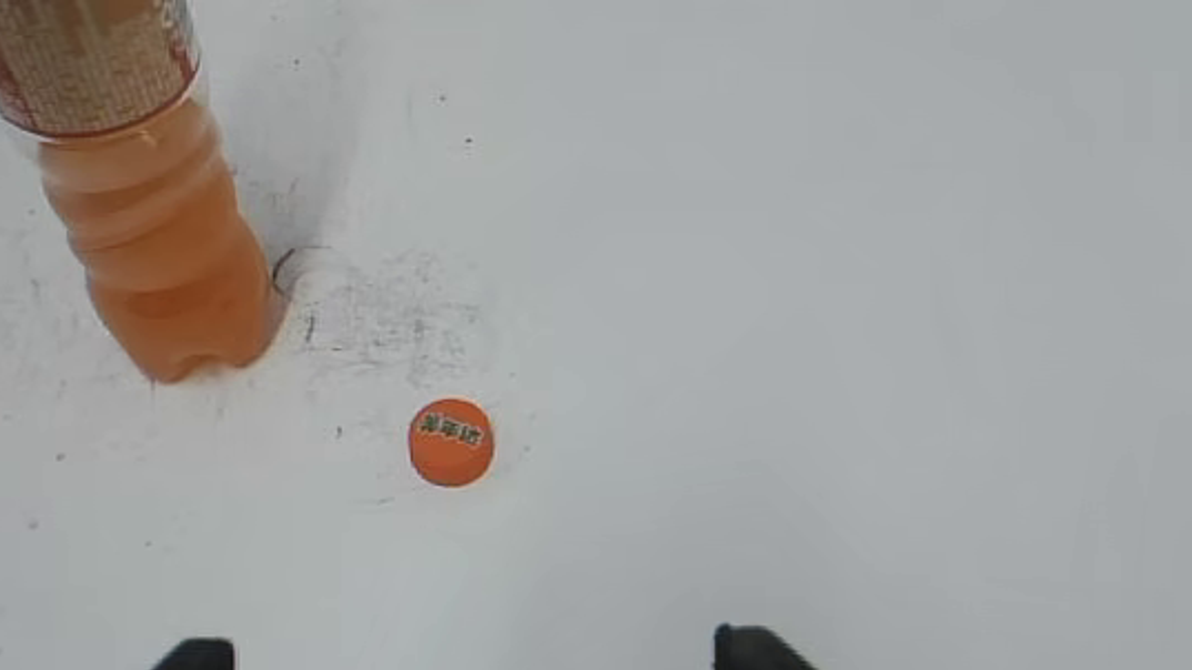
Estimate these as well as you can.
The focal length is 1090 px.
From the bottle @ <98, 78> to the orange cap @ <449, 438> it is 15 cm.
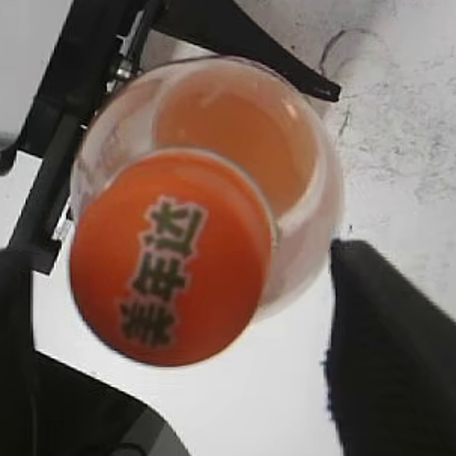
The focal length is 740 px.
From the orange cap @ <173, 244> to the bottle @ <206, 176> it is 1 cm.
